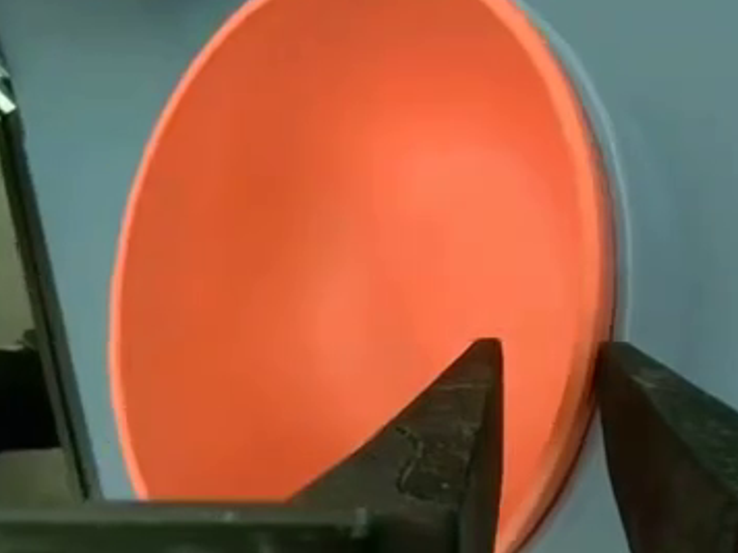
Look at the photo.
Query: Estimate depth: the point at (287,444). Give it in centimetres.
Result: 15.5 centimetres
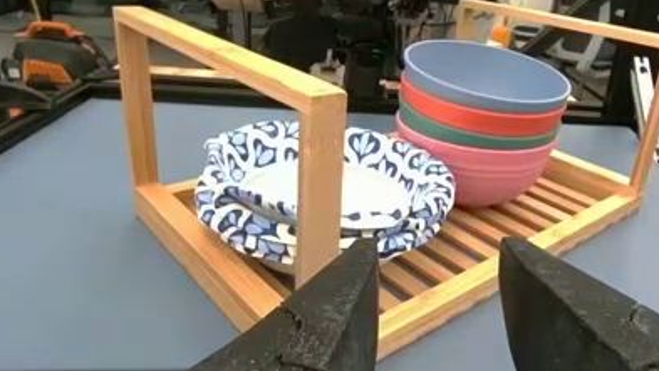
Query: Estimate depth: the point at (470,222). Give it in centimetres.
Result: 47.9 centimetres
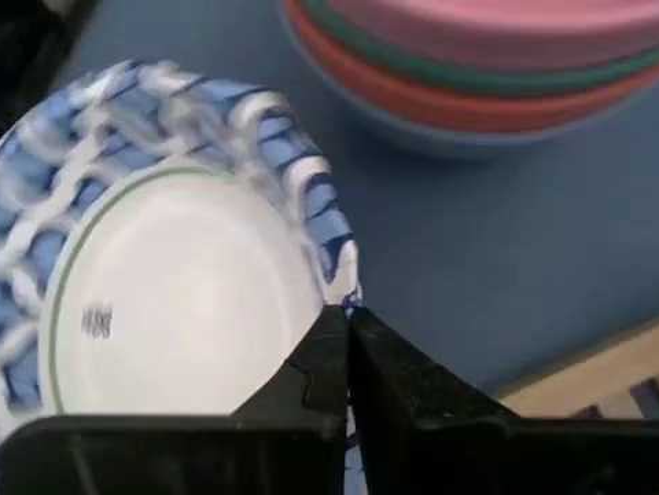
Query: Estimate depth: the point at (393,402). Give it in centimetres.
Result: 6.6 centimetres
